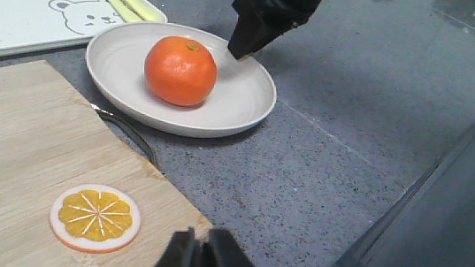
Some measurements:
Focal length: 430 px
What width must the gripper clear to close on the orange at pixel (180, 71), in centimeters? 7.0 centimeters.
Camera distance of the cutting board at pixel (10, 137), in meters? 0.327 meters.
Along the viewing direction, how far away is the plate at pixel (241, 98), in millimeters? 475 millimeters.
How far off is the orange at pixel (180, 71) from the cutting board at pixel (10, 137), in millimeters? 159 millimeters.
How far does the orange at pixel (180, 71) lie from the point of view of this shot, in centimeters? 40.2 centimeters.
